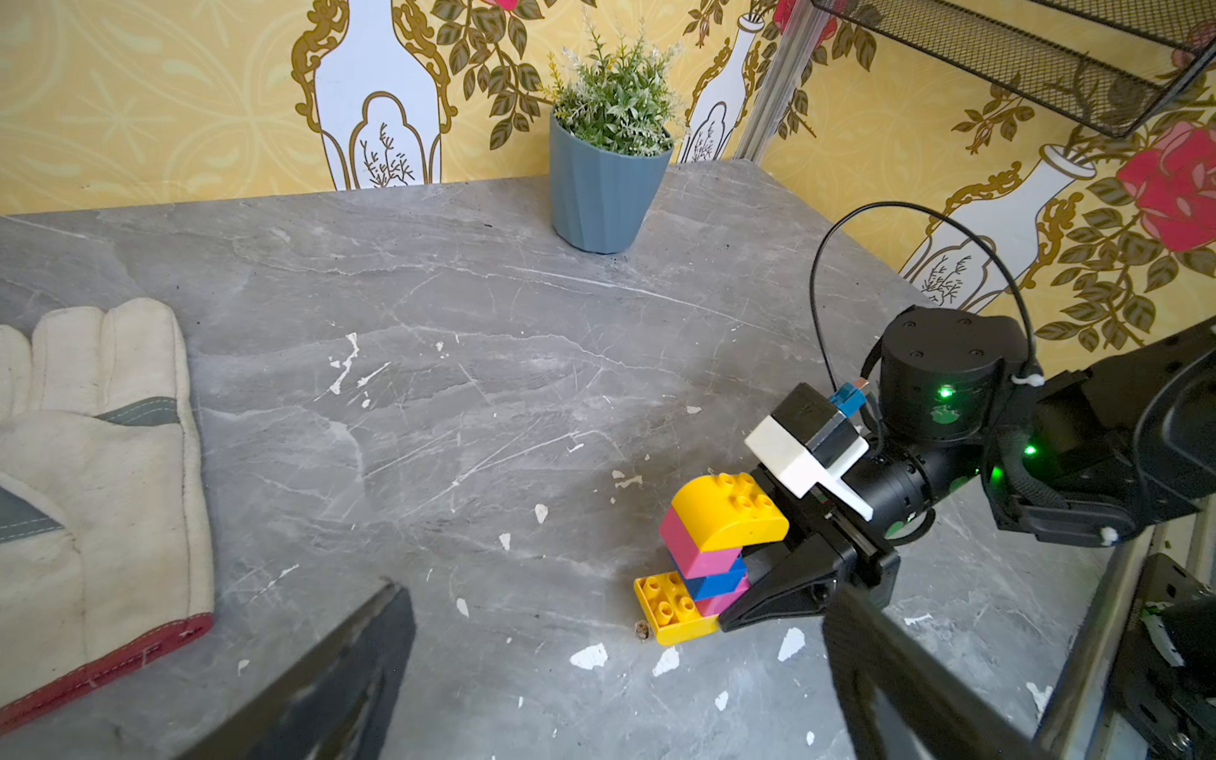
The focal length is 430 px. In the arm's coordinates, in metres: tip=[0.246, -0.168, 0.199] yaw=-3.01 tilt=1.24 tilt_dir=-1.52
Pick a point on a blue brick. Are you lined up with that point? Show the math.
Blue brick: at (715, 582)
Going straight down, the gripper lands at: (532, 723)
Gap right in the picture ≈ 0.088 m
Gap up in the picture ≈ 0.053 m
Picture right, in the arm's axes = (cos(yaw), sin(yaw)) = (cos(-3.01), sin(-3.01)) = (-0.991, -0.131)
Picture up, in the arm's axes = (-sin(yaw), cos(yaw)) = (0.131, -0.991)
Move = gap right · picture right + gap up · picture up = 0.088 · (-0.991, -0.131) + 0.053 · (0.131, -0.991) = (-0.080, -0.064) m
Target = tip + move = (0.246, -0.168) + (-0.080, -0.064) = (0.166, -0.232) m
Distance to move = √((-0.080)² + (-0.064)²) = 0.102 m
Lined up (within 0.02 m)? 0.102 ≥ 0.02, so no
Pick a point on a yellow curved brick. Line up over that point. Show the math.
Yellow curved brick: at (728, 511)
Going straight down, the gripper lands at: (532, 723)
Gap right in the picture ≈ 0.077 m
Gap up in the picture ≈ 0.068 m
Picture right, in the arm's axes = (cos(yaw), sin(yaw)) = (cos(-3.01), sin(-3.01)) = (-0.991, -0.131)
Picture up, in the arm's axes = (-sin(yaw), cos(yaw)) = (0.131, -0.991)
Move = gap right · picture right + gap up · picture up = 0.077 · (-0.991, -0.131) + 0.068 · (0.131, -0.991) = (-0.067, -0.077) m
Target = tip + move = (0.246, -0.168) + (-0.067, -0.077) = (0.179, -0.245) m
Distance to move = √((-0.067)² + (-0.077)²) = 0.102 m
Lined up before moving (within 0.02 m)? 0.102 ≥ 0.02, so no
